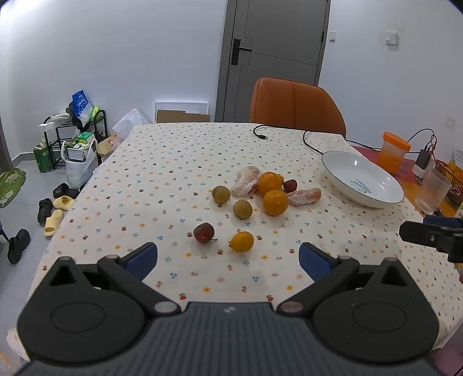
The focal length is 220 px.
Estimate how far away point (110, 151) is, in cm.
159.2
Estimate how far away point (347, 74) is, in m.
1.252
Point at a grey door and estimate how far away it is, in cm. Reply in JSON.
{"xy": [277, 52], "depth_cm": 149.2}
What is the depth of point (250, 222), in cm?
30.0
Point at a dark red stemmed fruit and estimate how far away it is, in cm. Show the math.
Location: (204, 232)
Edges: (195, 238), (213, 227)
Span in pixels = sqrt((213 - 195)^2 + (238 - 227)^2) = 21 px
Actual span ≈ 2.5 cm
Distance from the camera = focal length * actual span / span in pixels = 220 * 2.5 / 21 = 26.2 cm
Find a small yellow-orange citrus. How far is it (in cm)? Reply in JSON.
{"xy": [241, 241], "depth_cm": 24.7}
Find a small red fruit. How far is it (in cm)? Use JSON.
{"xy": [290, 185], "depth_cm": 36.2}
